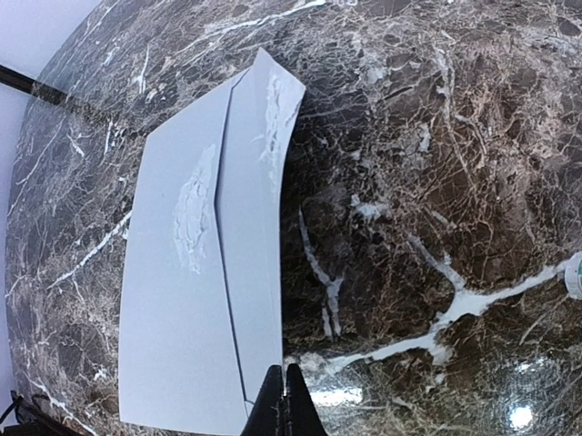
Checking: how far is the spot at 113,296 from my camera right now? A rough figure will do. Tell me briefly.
Around 0.24 metres.
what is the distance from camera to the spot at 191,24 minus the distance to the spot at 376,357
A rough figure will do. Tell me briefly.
0.12 metres behind.
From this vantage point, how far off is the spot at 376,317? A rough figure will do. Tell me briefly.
Around 0.14 metres.
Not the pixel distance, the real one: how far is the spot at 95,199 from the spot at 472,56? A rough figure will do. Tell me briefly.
Just about 0.33 metres.
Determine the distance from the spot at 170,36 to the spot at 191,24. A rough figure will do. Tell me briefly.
Just about 0.03 metres.
